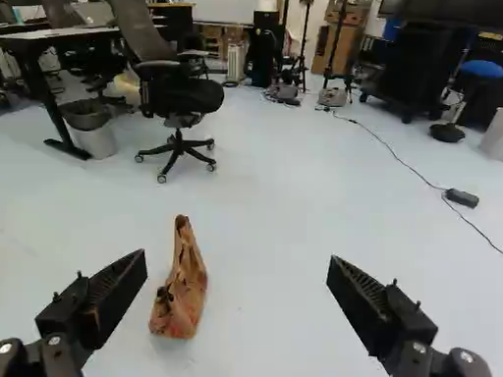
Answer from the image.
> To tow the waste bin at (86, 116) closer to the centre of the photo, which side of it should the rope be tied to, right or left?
right
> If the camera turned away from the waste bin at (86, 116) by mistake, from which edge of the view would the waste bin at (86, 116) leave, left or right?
left
